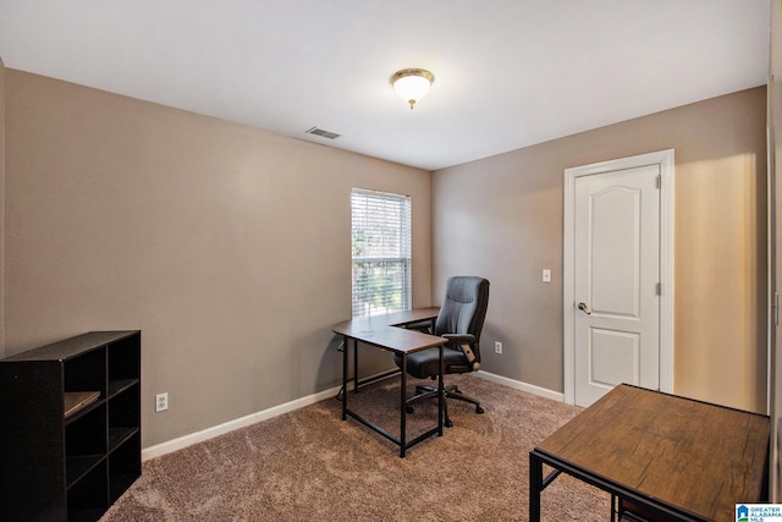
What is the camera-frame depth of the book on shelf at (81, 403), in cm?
176.2
